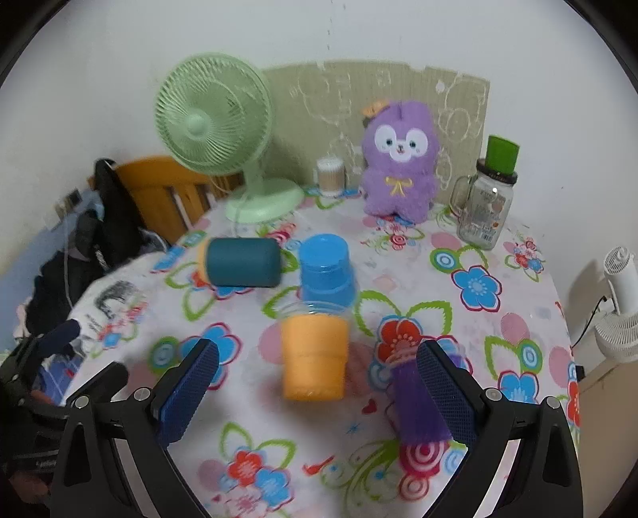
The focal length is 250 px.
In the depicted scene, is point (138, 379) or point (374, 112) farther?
point (374, 112)

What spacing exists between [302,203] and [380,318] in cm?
30.7

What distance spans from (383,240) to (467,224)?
14.9cm

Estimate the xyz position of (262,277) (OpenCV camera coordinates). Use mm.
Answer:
(-70, 5, 309)

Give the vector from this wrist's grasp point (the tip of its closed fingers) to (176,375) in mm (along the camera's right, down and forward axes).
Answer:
(-55, 2, -53)

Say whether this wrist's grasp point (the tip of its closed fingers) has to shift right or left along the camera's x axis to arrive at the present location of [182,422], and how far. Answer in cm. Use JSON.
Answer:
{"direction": "left", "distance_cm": 5.1}

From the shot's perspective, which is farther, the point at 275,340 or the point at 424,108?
the point at 424,108

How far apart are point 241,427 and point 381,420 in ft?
0.45

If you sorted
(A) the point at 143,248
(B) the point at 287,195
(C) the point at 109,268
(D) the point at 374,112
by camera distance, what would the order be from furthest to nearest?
(A) the point at 143,248 → (C) the point at 109,268 → (B) the point at 287,195 → (D) the point at 374,112

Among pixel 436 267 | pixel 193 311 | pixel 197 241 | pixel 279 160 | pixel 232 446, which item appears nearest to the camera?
pixel 232 446

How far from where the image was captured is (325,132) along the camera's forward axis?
1.475 feet

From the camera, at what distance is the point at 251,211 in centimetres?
45.2

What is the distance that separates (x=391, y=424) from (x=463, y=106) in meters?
0.51

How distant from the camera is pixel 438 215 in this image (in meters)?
0.43

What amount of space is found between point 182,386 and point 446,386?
10.0 centimetres

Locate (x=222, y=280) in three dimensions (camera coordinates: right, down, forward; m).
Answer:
(-0.130, 0.011, 0.317)

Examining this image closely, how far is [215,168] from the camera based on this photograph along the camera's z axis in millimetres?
361

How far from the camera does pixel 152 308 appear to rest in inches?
12.52

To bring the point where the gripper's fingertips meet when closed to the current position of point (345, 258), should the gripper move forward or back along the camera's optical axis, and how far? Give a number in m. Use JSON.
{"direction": "forward", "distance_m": 0.118}

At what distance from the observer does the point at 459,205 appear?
45.0 cm

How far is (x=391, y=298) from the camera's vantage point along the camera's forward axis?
0.985 feet

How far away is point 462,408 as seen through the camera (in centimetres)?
6.5

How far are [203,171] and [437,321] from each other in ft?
1.41

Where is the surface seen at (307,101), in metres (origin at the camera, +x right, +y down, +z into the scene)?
(-0.021, -0.348, 0.409)

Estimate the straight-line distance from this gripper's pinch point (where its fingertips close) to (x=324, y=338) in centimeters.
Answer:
7.6

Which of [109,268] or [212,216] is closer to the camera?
[212,216]

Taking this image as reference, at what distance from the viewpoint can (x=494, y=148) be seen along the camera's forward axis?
251 millimetres
